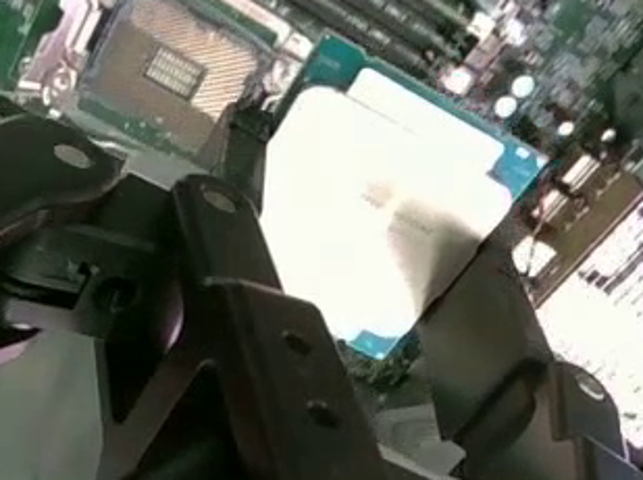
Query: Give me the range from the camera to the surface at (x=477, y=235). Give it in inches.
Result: 5.9 in
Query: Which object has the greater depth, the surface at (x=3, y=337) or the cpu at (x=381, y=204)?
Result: the cpu at (x=381, y=204)
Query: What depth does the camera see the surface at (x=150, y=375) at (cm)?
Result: 10.6 cm
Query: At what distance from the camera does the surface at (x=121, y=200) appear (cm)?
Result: 11.2 cm
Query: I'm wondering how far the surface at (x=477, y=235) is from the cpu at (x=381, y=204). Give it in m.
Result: 0.019 m
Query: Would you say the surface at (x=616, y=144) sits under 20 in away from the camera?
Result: yes
